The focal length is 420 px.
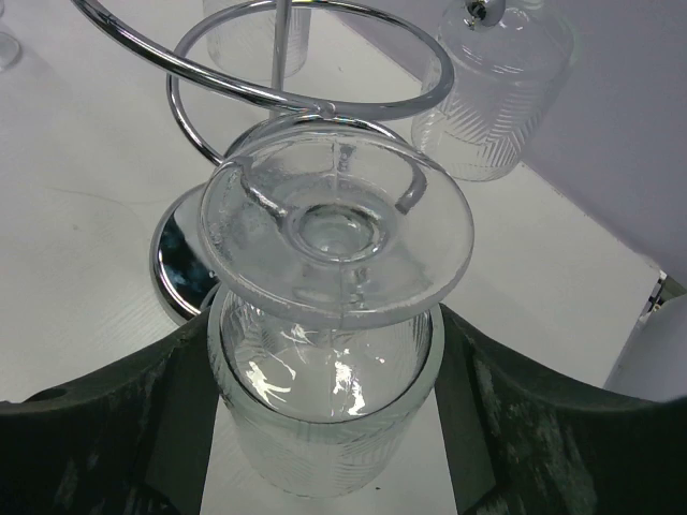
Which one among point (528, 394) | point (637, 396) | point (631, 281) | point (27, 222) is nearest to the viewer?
point (528, 394)

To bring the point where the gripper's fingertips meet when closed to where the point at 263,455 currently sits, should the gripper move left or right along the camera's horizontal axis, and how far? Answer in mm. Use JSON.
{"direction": "left", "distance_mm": 20}

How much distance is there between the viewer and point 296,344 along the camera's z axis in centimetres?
11.4

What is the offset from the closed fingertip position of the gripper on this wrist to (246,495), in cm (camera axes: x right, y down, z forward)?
(-6.0, 13.5, 12.5)

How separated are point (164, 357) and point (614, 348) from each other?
411 millimetres

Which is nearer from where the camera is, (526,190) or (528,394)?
(528,394)

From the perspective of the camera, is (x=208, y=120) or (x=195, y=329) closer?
(x=195, y=329)

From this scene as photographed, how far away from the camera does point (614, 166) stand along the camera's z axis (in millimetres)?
414

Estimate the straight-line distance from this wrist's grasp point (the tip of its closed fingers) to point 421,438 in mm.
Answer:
209

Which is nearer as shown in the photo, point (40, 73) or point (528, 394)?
point (528, 394)

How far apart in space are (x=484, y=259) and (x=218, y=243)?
345 mm

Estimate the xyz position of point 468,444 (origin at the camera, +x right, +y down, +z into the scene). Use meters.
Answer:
(0.030, 0.045, 0.102)

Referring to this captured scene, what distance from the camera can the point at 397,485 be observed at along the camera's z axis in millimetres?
295

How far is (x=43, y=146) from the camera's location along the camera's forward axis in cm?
36.0

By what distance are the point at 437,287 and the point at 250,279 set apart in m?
0.042

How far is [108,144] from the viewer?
375 millimetres

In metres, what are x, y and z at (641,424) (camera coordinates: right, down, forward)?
(0.031, 0.017, 0.044)

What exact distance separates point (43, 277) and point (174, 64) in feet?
0.900

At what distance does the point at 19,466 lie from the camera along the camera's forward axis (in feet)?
0.178

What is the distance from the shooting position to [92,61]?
414mm

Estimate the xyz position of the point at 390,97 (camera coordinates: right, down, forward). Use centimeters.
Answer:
(5.0, -18.5, 47.7)

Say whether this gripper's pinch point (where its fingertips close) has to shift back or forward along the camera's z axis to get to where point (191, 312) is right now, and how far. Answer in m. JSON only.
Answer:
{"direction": "forward", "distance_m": 0.157}

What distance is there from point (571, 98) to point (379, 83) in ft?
0.664

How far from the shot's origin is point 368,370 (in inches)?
4.48

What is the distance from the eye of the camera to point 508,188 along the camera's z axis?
448 mm

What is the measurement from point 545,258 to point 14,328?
45.0cm

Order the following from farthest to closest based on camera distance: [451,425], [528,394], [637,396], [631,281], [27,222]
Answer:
1. [631,281]
2. [637,396]
3. [27,222]
4. [451,425]
5. [528,394]
